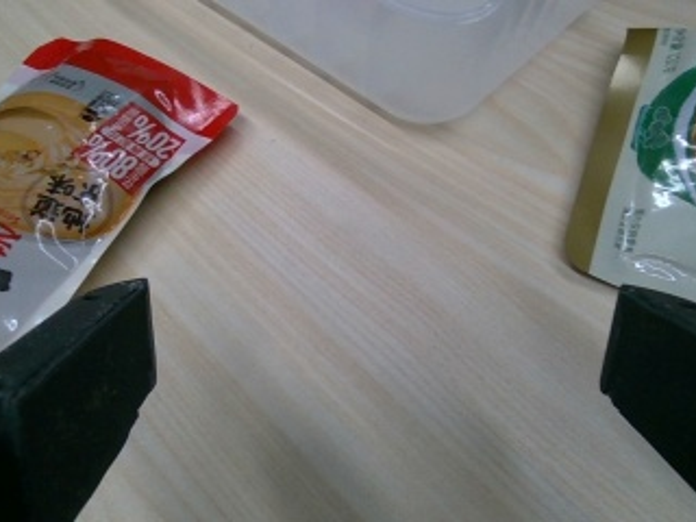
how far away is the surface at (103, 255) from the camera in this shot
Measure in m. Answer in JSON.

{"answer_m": 0.150}

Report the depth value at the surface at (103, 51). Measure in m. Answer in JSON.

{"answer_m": 0.170}

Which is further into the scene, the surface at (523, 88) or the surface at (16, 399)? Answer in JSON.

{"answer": "surface at (523, 88)"}

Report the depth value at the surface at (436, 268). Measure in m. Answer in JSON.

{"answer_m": 0.150}

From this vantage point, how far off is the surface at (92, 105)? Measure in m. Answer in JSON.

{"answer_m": 0.155}

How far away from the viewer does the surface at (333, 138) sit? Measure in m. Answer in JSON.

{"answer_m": 0.178}

